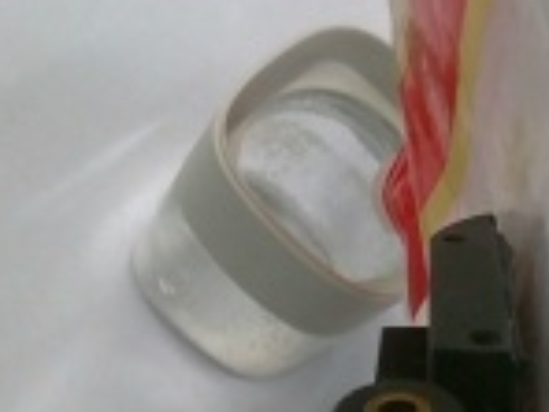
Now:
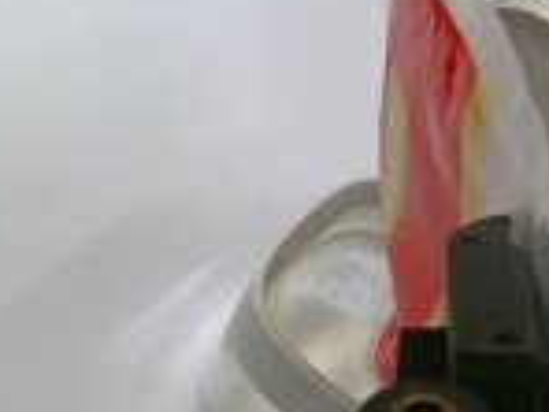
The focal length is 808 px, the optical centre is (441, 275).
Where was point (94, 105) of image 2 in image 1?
out of view
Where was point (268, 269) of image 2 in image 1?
[231, 112]
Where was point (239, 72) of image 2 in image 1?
out of view
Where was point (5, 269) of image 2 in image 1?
out of view
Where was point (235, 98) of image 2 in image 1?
out of view
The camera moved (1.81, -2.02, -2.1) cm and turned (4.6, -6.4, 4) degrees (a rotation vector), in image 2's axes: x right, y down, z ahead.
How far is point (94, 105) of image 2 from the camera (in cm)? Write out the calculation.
Match in image 1: out of view, so can't triangulate
Depth ≈ 34.5 cm
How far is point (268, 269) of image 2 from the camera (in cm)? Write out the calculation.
Match in image 1: (231, 112)
Lens distortion: small
With the camera's turn undone = (231, 112) rotated by (-4.6, 6.4, -4) degrees = (319, 193)
Shift in y = 193 − 269 = -76 px
Pixels from centre = 193 − 275 = -82 px
Depth = (focal length × move down − pixels from centre × move ahead) / shift = (808 × (-2.02) − (-82) × (-2.1)) / (-76) = (-1632.16 − 172.2) / (-76) = -1804.36 / (-76) = 23.7 cm
